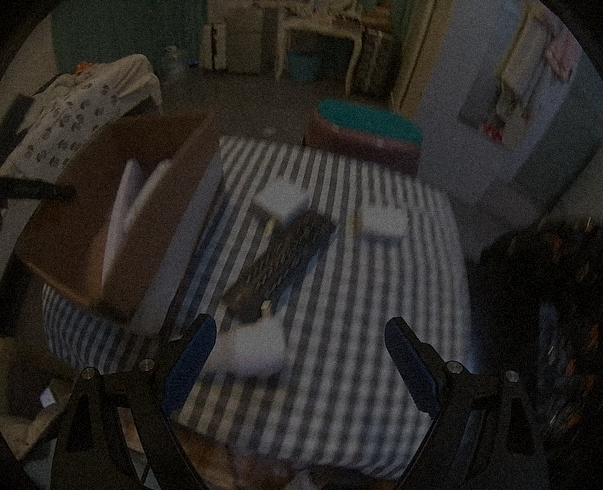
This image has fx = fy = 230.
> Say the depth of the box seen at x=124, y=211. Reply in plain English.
The z-distance from the camera to the box seen at x=124, y=211 is 0.207 metres.
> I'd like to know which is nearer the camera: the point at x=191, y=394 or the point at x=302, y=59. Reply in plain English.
Looking at the point at x=191, y=394 and the point at x=302, y=59, what sits nearer the lens is the point at x=191, y=394.
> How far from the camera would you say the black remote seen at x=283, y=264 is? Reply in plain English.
From the lens, the black remote seen at x=283, y=264 is about 0.229 metres away.
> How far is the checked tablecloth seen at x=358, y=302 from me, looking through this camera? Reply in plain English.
Relative to the camera, the checked tablecloth seen at x=358, y=302 sits at a depth of 0.234 metres.
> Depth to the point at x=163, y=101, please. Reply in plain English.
From the lens, the point at x=163, y=101 is about 1.512 metres away.
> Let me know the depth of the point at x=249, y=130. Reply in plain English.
The point at x=249, y=130 has a depth from the camera of 1.247 metres.
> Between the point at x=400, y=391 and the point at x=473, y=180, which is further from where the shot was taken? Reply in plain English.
Of the point at x=473, y=180 and the point at x=400, y=391, the camera is farther from the point at x=473, y=180.
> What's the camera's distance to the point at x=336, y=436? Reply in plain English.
The point at x=336, y=436 sits 0.161 metres from the camera.
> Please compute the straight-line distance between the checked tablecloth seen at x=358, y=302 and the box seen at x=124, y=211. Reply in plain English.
distance from the checked tablecloth seen at x=358, y=302 to the box seen at x=124, y=211 is roughly 0.281 metres
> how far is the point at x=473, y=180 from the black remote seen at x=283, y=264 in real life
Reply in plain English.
Between the black remote seen at x=283, y=264 and the point at x=473, y=180, the distance is 1.363 metres.
